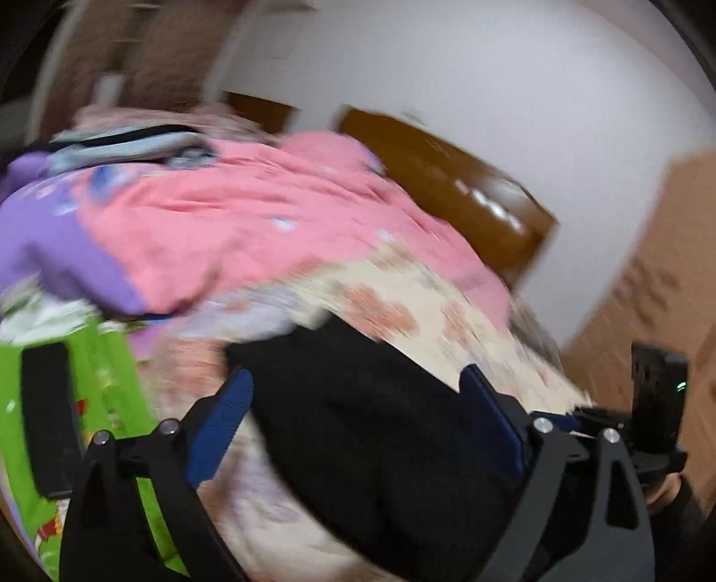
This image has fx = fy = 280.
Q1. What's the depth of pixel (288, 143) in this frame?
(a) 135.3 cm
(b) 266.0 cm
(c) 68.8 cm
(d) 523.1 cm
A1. (a) 135.3 cm

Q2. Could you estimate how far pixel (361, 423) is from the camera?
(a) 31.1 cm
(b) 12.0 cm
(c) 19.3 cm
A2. (c) 19.3 cm

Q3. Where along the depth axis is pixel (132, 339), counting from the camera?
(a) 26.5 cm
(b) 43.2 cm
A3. (a) 26.5 cm

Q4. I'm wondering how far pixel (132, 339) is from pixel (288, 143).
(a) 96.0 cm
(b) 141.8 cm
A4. (b) 141.8 cm

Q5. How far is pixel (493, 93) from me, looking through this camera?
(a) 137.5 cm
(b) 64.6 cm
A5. (a) 137.5 cm

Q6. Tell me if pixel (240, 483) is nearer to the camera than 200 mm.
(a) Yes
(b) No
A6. (a) Yes

